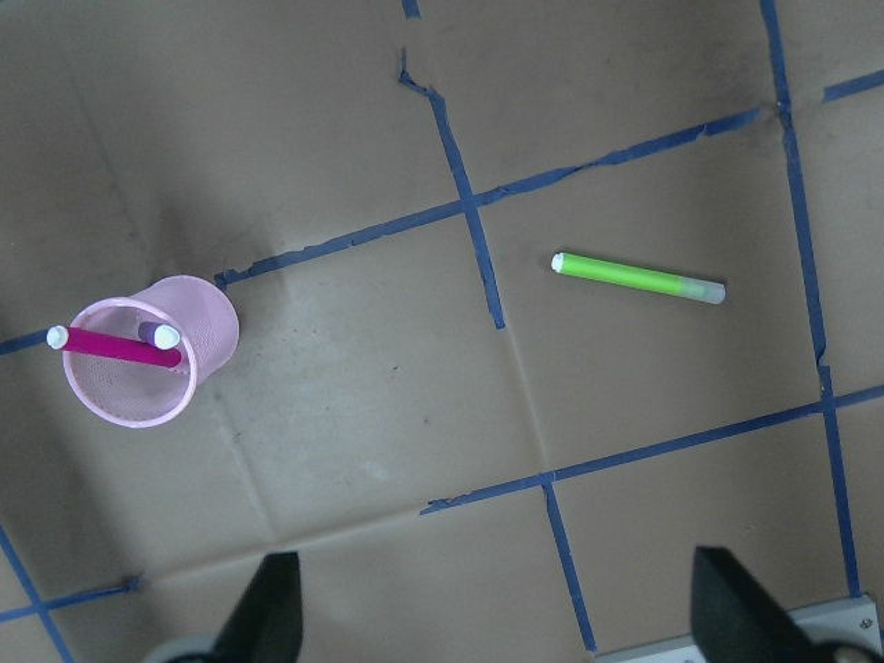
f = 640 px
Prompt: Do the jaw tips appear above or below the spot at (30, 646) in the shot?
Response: above

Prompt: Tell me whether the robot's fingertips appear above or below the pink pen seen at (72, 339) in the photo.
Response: below

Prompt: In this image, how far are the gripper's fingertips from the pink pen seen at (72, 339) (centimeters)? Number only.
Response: 35.1

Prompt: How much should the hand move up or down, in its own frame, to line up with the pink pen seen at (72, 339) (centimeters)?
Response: up by 3.1

